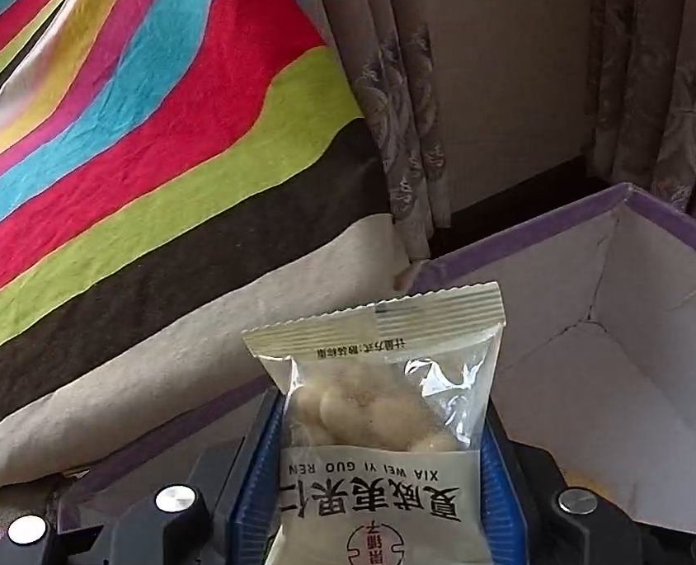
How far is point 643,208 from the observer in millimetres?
204

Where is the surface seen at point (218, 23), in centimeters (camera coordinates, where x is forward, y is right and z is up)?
(23.3, -6.8, 13.3)

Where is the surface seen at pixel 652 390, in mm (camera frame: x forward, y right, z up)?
(255, 178, -64)

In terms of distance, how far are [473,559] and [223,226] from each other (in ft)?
0.544

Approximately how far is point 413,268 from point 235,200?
0.277 feet

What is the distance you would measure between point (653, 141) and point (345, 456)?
725 mm

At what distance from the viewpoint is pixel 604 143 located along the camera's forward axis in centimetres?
81.0

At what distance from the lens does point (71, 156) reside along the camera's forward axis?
0.288 metres

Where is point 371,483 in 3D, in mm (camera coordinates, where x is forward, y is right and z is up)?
(98, 4, -41)

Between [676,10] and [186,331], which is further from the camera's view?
[676,10]

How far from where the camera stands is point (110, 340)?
0.626ft

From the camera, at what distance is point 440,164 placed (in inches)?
28.46

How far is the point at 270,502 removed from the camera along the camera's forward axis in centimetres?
9.5

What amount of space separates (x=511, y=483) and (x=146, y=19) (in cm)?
32.5

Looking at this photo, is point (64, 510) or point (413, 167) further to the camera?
point (413, 167)

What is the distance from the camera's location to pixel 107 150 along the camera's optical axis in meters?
0.277

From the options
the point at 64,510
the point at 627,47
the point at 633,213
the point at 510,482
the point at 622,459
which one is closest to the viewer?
the point at 510,482

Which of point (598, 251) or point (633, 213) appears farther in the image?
point (598, 251)

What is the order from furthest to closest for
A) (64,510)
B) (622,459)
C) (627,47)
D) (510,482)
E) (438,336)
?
(627,47)
(622,459)
(64,510)
(438,336)
(510,482)

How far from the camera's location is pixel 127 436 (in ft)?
0.579

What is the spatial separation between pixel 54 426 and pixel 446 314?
15.9cm

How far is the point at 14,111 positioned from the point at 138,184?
0.253 meters

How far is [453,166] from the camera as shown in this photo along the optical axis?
2.533ft
